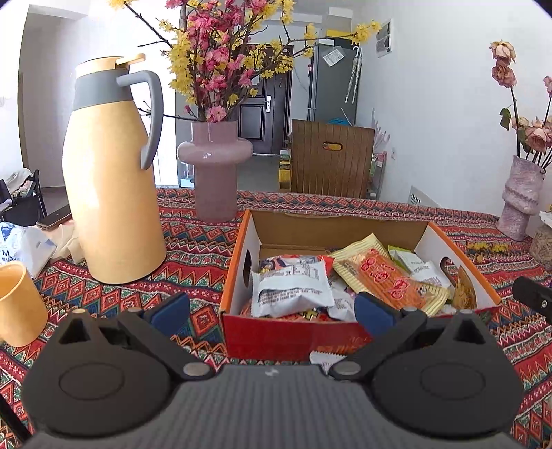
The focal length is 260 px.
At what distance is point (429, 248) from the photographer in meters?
0.387

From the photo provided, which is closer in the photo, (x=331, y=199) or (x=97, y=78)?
(x=97, y=78)

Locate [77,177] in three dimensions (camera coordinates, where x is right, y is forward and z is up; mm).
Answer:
(-242, 248, 66)

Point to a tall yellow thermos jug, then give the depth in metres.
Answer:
(110, 183), 0.265 metres

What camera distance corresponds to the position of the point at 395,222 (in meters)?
0.401

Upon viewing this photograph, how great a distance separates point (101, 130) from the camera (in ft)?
0.785

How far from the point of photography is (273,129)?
4.420 m

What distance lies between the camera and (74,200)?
0.263m

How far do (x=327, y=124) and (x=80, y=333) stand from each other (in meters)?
1.223

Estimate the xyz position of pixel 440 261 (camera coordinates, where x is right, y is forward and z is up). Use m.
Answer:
(0.270, 0.350, -0.049)

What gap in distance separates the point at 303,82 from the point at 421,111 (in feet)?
10.232

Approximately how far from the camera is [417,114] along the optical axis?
1343mm

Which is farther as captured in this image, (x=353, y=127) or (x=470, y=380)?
(x=353, y=127)

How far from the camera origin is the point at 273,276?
24.4 cm

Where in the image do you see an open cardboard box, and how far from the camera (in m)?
[345, 225], 0.408 m

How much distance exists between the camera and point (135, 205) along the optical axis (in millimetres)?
299

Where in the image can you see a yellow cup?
(17, 304)

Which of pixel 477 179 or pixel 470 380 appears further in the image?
pixel 477 179

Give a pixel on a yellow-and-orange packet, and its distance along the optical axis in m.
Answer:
(383, 273), 0.311 m

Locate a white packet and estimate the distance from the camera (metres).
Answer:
(290, 287), 0.229 metres

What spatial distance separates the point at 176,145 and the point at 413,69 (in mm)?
2350

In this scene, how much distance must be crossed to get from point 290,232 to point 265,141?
441.0 cm
